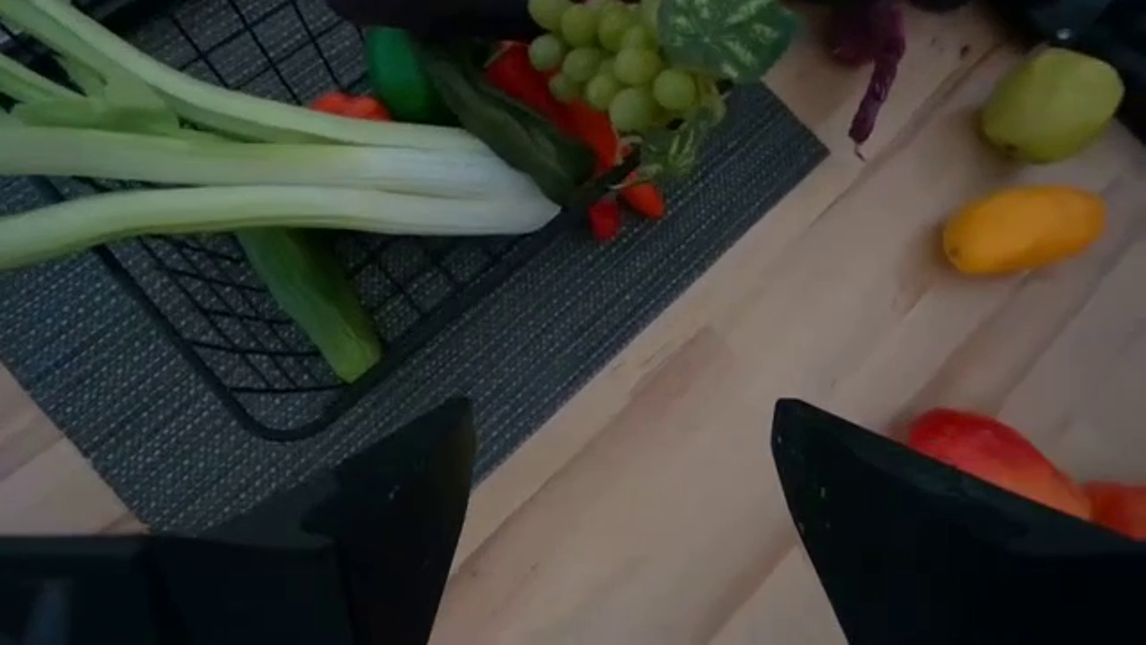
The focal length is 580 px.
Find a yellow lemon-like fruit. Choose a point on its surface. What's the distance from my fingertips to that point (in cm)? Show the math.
Where the fingertips would meet: at (631, 429), depth ≈ 11.0 cm
Yellow lemon-like fruit: at (1028, 226), depth ≈ 38.7 cm
Forward = object depth - fingertip depth = 38.7 - 11.0 = 27.7 cm
Right of the fingertips ≈ 29.5 cm
Down from the fingertips ≈ -8.8 cm
Straight-line distance = sqrt(forward^2 + right^2 + down^2) = sqrt(27.7^2 + 29.5^2 + (-8.8)^2) = 41.4 cm
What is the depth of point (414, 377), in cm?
35.5
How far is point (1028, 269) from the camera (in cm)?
43.1
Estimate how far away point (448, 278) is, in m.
0.37
